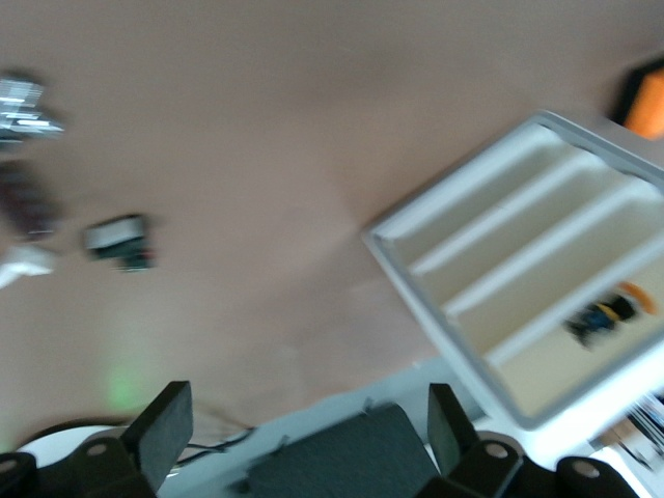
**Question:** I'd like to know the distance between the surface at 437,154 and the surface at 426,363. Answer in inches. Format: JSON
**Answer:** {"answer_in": 22.6}

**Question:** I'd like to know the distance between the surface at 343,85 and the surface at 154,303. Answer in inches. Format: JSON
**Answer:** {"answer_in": 12.8}

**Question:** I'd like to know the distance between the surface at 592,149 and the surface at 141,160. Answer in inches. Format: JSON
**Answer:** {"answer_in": 18.9}

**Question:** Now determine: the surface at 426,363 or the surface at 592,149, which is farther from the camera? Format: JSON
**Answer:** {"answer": "surface at 426,363"}

